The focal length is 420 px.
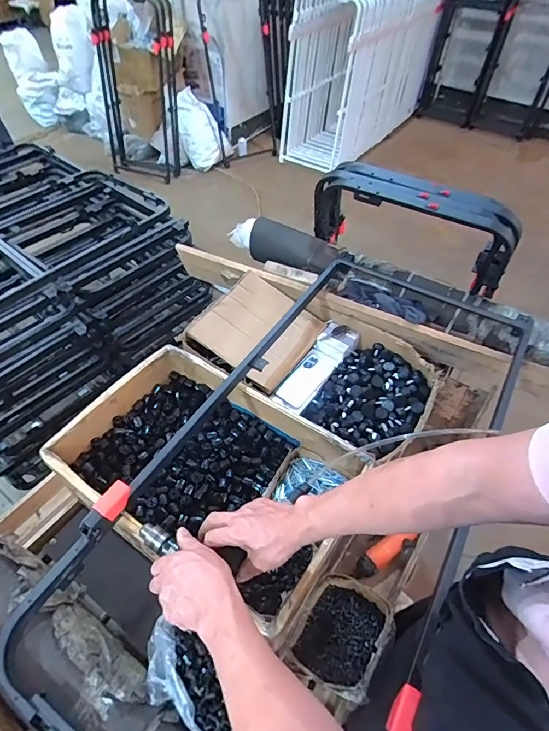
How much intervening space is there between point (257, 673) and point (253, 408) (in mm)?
530

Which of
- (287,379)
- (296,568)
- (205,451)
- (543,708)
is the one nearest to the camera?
(543,708)

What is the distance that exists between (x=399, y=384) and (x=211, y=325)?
1.547 ft

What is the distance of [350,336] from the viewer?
3.488ft

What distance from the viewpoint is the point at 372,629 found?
0.72m

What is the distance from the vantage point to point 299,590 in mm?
633

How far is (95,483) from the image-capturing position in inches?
31.88

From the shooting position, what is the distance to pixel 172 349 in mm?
931

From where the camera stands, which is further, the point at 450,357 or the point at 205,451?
the point at 450,357

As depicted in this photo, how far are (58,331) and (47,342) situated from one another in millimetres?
48

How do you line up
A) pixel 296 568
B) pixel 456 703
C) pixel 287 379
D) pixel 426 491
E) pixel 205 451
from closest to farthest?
pixel 456 703
pixel 426 491
pixel 296 568
pixel 205 451
pixel 287 379

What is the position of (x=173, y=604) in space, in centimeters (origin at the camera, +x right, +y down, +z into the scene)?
(-13.0, 30.8, 54.4)

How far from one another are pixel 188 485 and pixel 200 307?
113.4 centimetres

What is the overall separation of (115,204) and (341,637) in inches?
71.10

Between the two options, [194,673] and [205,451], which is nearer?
[194,673]

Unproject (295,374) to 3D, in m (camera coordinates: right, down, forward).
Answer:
(0.049, 0.022, 1.018)

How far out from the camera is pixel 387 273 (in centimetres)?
107.0

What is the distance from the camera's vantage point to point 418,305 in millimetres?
1045

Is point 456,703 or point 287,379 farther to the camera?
point 287,379

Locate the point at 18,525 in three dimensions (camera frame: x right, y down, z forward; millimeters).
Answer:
(-542, 339, 893)

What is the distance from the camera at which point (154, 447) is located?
0.88 metres

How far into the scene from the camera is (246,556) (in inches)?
24.04

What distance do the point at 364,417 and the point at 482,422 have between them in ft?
1.09
